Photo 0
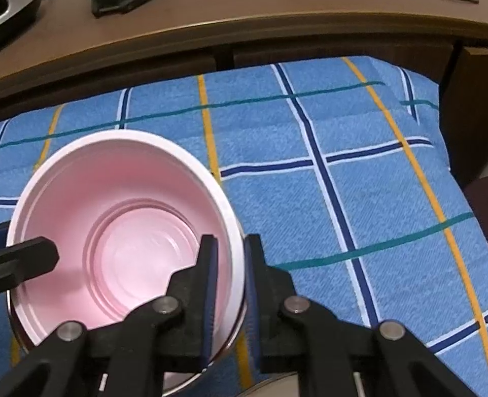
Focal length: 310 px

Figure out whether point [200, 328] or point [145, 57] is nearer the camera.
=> Point [200, 328]
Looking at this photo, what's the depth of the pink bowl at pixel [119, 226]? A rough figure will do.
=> 17 cm
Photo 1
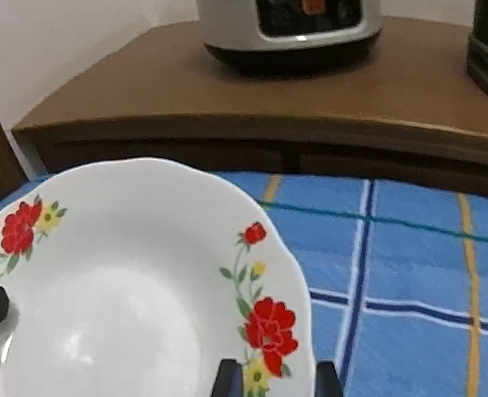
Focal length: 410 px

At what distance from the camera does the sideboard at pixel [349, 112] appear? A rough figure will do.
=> 34 cm
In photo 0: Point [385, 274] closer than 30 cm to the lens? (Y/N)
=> Y
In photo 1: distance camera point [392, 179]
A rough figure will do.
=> 36 cm
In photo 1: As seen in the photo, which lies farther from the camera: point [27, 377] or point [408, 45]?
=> Point [408, 45]
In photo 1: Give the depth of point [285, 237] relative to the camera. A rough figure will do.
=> 29 cm
